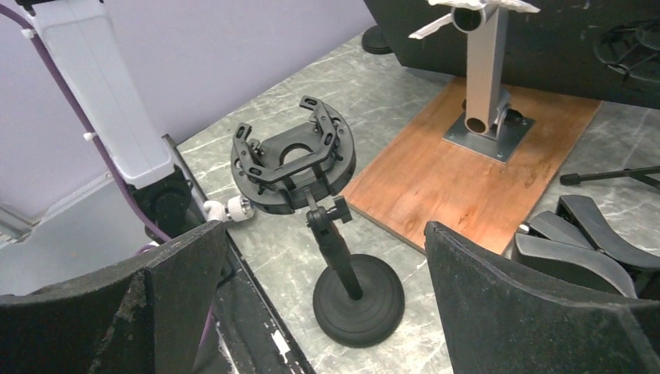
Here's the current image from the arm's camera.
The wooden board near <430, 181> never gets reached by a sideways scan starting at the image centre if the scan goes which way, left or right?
Left.
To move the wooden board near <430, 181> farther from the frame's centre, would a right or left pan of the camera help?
Left.
